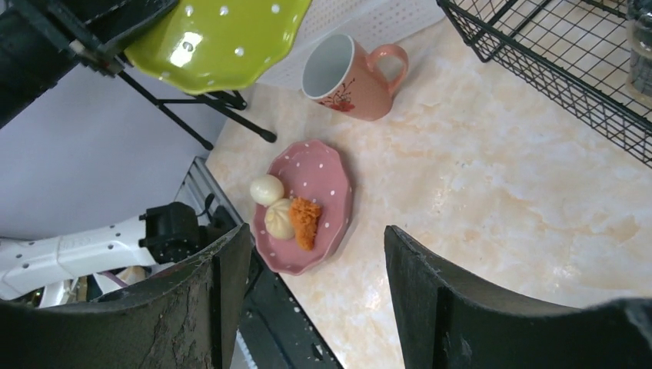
Dragging the green plate located at (218,41) to the left in the image: toward the centre or away from the centre? Answer: away from the centre
After the wrist spins the camera 360 degrees about its viewing axis, where does the green plate located at (218,41) appear, left or right? Answer: left
